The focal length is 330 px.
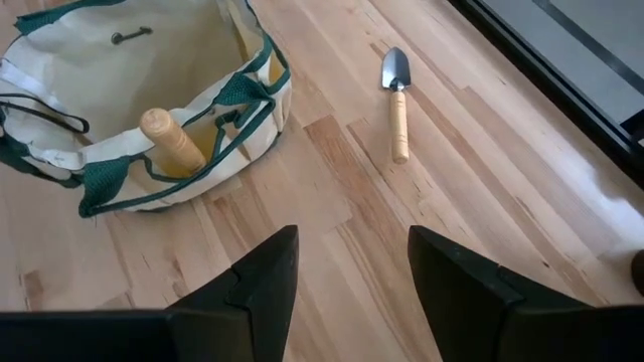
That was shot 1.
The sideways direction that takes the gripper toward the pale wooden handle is left.
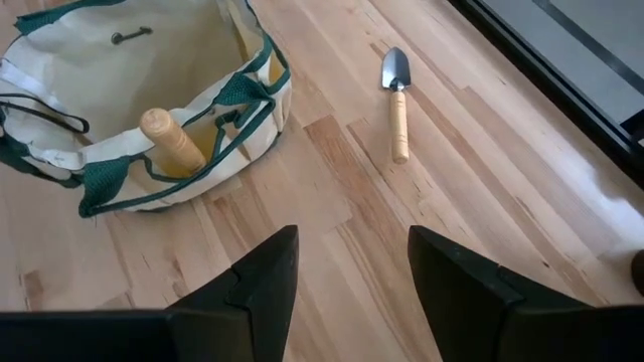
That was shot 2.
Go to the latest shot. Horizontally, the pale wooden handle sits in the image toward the left.
